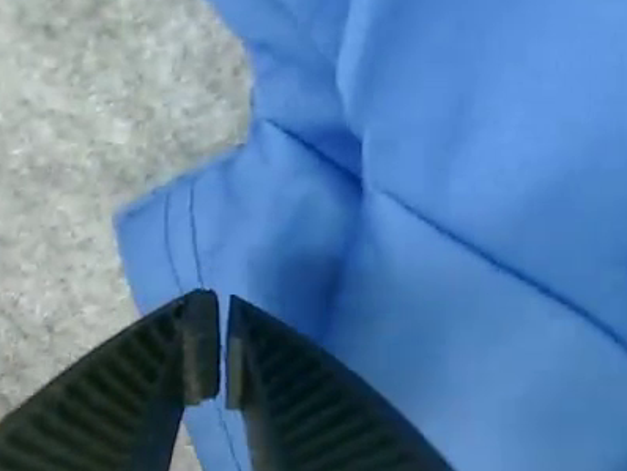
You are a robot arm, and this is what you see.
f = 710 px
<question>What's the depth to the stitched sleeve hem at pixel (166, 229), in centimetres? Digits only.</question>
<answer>13.9</answer>
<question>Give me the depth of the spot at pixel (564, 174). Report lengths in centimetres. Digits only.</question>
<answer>12.2</answer>
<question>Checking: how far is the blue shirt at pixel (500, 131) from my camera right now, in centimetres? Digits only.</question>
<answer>11.8</answer>
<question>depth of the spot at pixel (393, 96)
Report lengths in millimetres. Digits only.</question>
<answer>116</answer>
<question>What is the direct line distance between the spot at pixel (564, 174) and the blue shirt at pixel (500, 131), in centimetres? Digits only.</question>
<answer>1.3</answer>
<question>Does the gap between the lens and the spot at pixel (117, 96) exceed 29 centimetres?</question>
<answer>no</answer>
